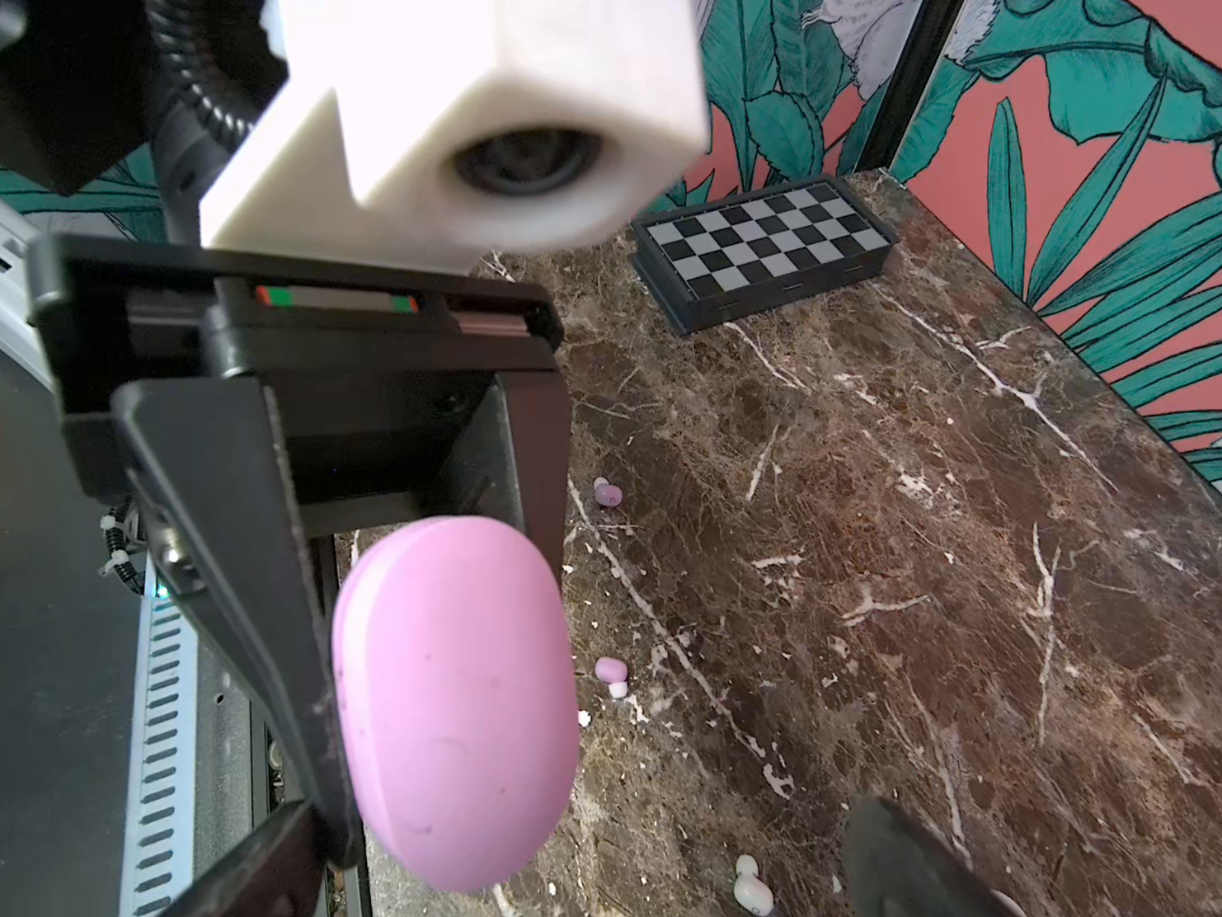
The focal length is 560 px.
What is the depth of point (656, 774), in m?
0.349
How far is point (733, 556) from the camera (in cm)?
42.7
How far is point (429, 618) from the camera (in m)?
0.090
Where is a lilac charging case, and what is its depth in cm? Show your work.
Position in the image: (448, 637)
Endpoints: (341, 718), (574, 688)
Size in pixels = √((574 - 341)² + (718 - 688)²) = 235 px
True size ≈ 4.0 cm
Distance = focal length × true size / size in pixels = 560 × 4.0 / 235 = 9.5 cm
